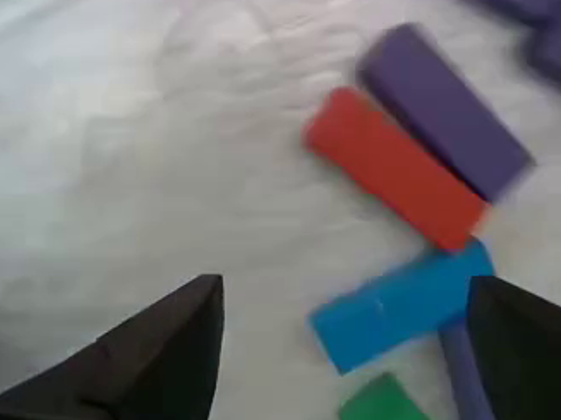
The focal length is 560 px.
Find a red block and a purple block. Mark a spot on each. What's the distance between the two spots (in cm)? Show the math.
Red block: at (392, 165), depth ≈ 20.8 cm
Purple block: at (445, 110), depth ≈ 20.7 cm
Difference across the image ≈ 2.8 cm
Depth difference = 20.8 − 20.7 = 0.1 cm
Total distance = √(difference across the image² + depth difference²) = √(2.8² + 0.1²) = 2.8 cm
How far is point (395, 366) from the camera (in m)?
0.245
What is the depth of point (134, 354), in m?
0.073
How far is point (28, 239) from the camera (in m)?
0.208
